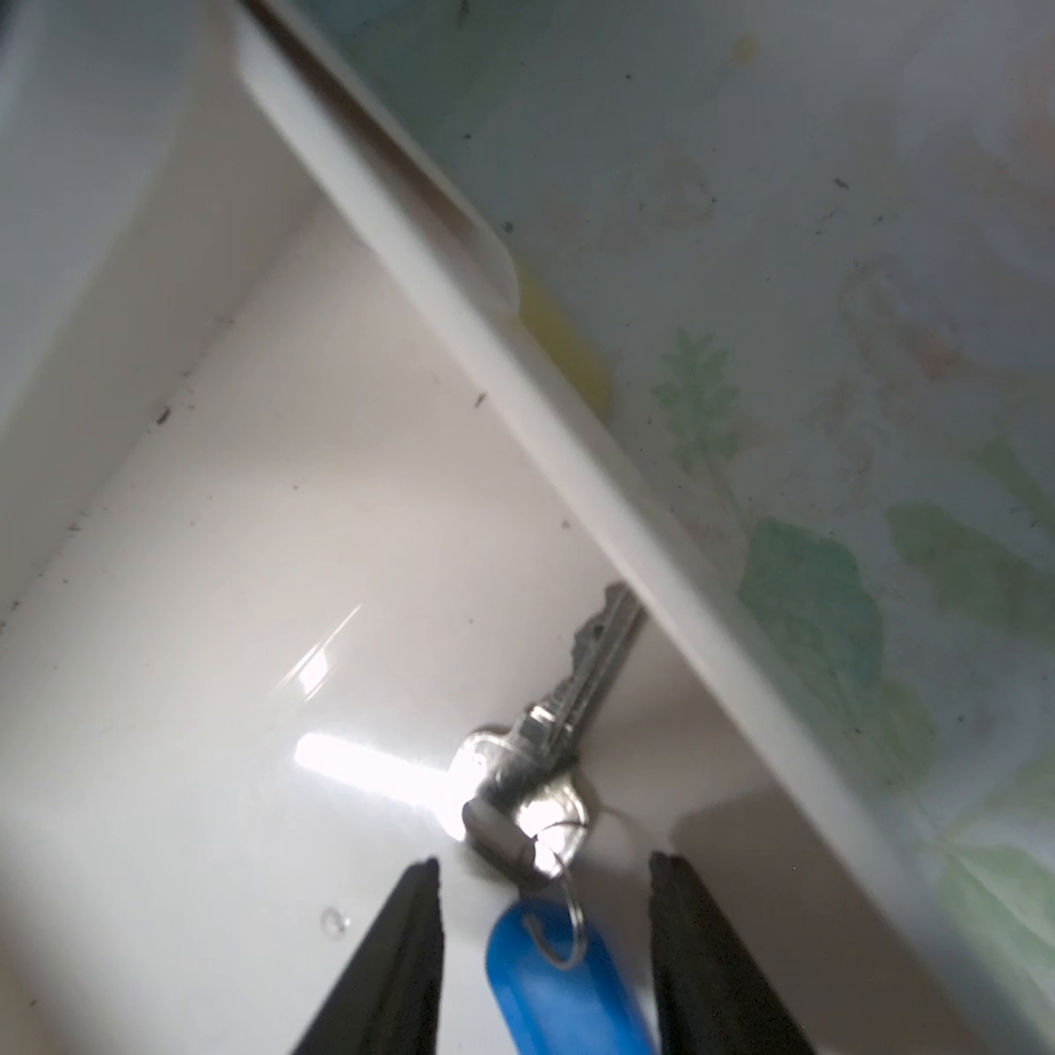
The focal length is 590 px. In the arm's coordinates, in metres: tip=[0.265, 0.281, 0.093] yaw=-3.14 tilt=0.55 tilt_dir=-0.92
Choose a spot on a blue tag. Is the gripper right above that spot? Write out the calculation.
Blue tag: pixel (555, 977)
Spot straight below the gripper: (545, 863)
Error right in the picture ≈ 0.003 m
Error up in the picture ≈ -0.015 m
Picture right, in the arm's axes = (cos(yaw), sin(yaw)) = (cos(-3.14), sin(-3.14)) = (-1.000, -0.002)
Picture up, in the arm's axes = (-sin(yaw), cos(yaw)) = (0.002, -1.000)
Move = error right × picture right + error up × picture up = 0.003 × (-1.000, -0.002) + (-0.015) × (0.002, -1.000) = (-0.003, 0.015) m
Goal = tip + move = (0.265, 0.281) + (-0.003, 0.015) = (0.262, 0.296) m
Length of the move = √((-0.003)² + 0.015²) = 0.015 m
Lined up (within 0.02 m)? 0.015 < 0.02, so yes
